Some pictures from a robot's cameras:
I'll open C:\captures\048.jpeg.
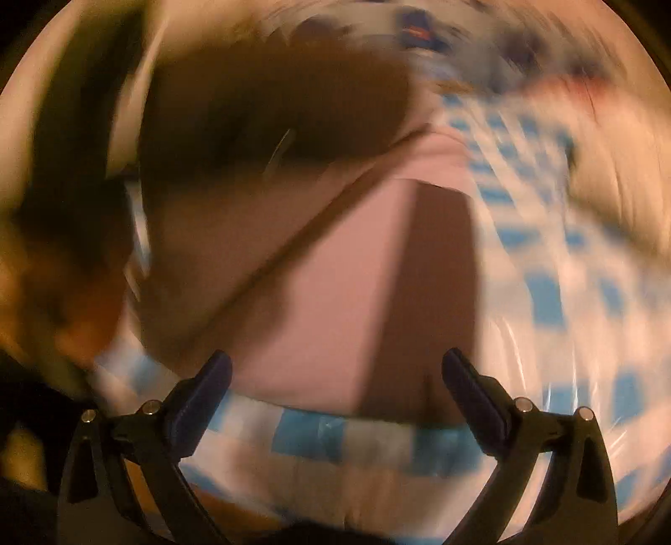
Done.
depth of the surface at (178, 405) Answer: 65 millimeters
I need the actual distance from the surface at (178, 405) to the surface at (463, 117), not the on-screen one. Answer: 757 millimeters
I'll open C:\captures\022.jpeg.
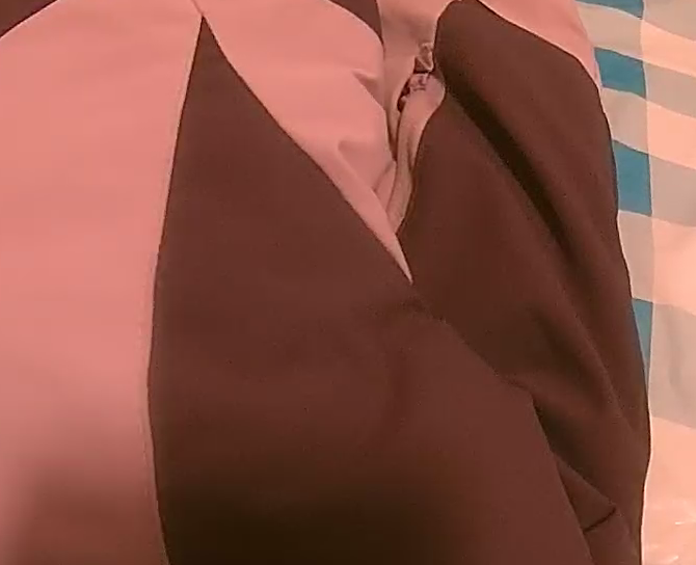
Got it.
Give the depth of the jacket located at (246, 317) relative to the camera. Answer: 104 millimeters
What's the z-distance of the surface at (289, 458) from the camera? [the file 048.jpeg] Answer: 154 millimeters
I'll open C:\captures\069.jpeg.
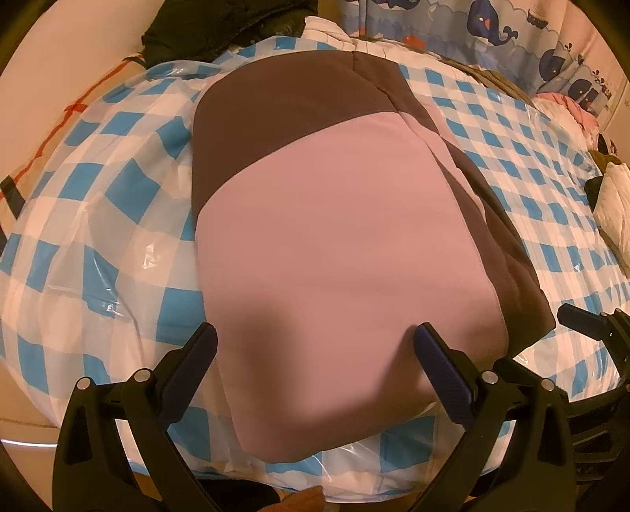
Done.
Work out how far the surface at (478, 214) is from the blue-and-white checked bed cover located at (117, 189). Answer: 357 millimeters
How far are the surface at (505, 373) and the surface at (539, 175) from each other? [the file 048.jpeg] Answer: 430 millimeters
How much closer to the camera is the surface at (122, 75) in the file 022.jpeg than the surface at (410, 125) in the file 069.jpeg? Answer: 37 millimeters
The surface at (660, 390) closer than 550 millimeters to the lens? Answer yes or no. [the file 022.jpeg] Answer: yes
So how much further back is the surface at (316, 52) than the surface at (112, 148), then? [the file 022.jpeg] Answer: 21 millimeters
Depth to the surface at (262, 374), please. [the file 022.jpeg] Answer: 100 millimeters
